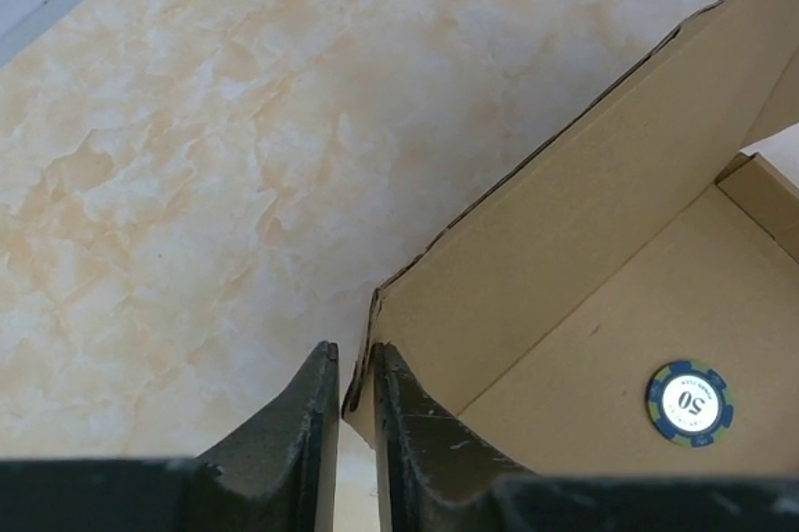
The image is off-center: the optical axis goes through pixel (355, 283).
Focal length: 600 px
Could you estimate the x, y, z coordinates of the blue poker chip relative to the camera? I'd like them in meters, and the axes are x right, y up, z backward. [0.158, -0.054, -0.282]
